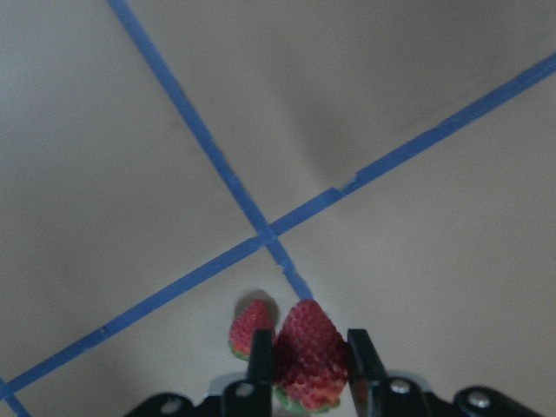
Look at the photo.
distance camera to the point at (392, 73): 24.0 cm.
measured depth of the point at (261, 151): 25.4 cm.
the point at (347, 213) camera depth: 25.8 cm.
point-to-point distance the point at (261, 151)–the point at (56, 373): 22.4 cm.
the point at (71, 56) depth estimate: 24.9 cm.
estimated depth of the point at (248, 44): 24.2 cm.
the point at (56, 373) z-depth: 29.5 cm.
